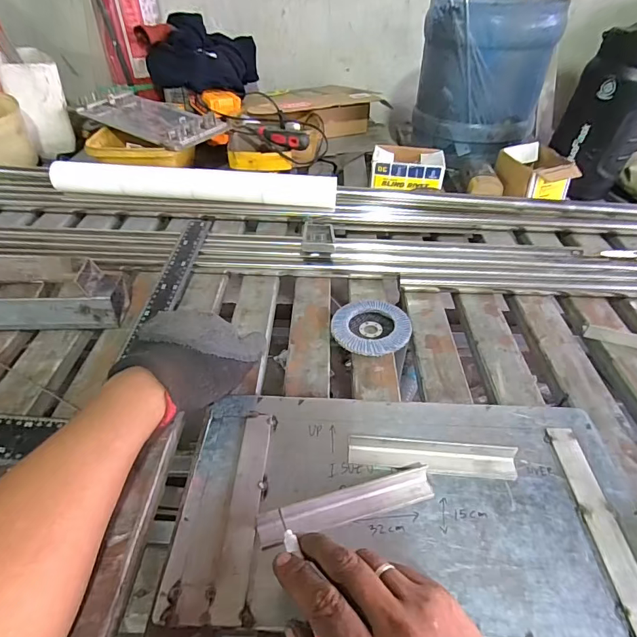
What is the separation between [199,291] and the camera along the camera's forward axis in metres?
0.583

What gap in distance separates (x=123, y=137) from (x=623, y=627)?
99.4 cm

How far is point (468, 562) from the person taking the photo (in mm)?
324

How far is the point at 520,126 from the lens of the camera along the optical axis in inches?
34.35

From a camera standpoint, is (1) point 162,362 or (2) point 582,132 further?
(2) point 582,132

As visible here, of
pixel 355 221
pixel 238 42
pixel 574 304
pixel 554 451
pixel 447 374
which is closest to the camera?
pixel 554 451

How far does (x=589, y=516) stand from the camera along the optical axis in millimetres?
350

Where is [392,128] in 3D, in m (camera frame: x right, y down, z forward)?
(0.216, -0.550, 1.226)

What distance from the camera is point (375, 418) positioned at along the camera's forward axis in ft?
1.395

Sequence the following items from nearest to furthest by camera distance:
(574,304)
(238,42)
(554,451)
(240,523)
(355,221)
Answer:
1. (240,523)
2. (554,451)
3. (574,304)
4. (355,221)
5. (238,42)

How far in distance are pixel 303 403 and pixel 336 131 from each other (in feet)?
2.668

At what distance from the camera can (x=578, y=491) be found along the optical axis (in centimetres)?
36.8

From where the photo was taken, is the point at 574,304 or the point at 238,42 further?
the point at 238,42

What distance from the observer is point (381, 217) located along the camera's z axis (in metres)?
0.748

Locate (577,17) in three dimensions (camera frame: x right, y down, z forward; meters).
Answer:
(0.671, -0.781, 1.098)

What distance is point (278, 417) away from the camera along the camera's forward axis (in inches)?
16.65

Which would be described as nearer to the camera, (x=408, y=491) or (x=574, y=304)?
(x=408, y=491)

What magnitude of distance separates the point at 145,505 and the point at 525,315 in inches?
19.29

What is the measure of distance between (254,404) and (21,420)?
22.4 cm

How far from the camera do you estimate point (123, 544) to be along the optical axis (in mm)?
332

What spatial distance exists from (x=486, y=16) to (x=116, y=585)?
0.982 metres

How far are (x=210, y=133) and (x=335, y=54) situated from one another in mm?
563

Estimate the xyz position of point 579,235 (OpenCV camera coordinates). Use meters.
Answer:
(0.441, -0.140, 0.716)
